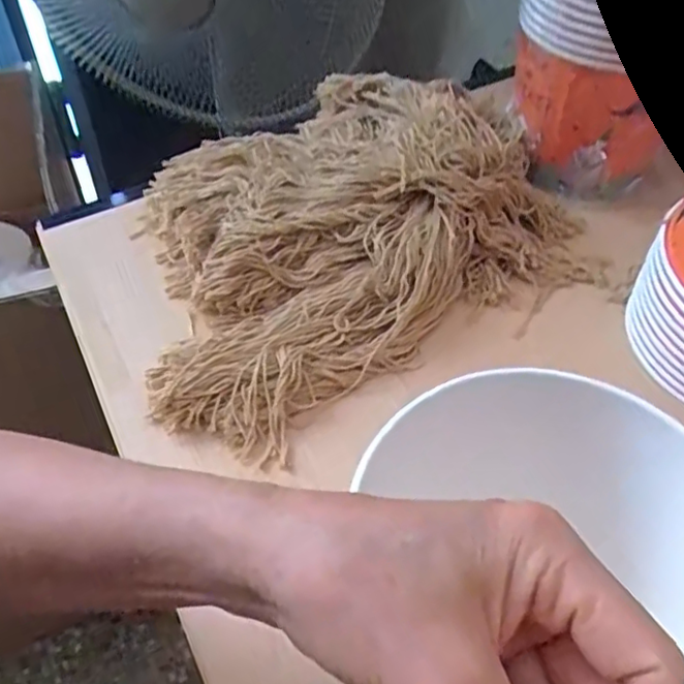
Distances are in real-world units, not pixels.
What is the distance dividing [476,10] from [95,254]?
0.614 m

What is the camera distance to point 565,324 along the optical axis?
19.58 inches

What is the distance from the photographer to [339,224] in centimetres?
49.8

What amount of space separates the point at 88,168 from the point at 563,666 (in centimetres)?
114.0

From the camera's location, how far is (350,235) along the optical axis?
19.52 inches

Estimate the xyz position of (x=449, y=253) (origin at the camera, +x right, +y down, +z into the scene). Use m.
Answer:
(0.084, -0.069, 0.498)

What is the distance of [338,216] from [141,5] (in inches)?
17.67

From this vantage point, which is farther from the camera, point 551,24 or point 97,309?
point 97,309

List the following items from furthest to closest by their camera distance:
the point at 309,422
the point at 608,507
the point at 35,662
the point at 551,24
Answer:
the point at 35,662, the point at 551,24, the point at 309,422, the point at 608,507

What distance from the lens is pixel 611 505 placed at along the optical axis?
10.55 inches

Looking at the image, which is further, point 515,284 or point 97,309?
point 97,309

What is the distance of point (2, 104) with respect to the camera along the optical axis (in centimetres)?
86.5

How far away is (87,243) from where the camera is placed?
582 millimetres

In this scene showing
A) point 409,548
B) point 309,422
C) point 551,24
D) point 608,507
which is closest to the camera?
point 409,548

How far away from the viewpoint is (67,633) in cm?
104.3

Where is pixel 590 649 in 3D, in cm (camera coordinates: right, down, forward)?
(7.0, 8.6, 18.0)

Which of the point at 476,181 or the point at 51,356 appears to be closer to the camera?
the point at 476,181

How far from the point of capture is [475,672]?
16.9cm

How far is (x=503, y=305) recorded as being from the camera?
1.671 feet

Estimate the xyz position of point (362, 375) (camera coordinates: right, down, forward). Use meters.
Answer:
(0.014, 0.024, 0.459)

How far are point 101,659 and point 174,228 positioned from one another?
79.9 cm

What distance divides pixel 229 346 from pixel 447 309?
17.1 centimetres

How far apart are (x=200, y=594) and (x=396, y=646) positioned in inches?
3.23
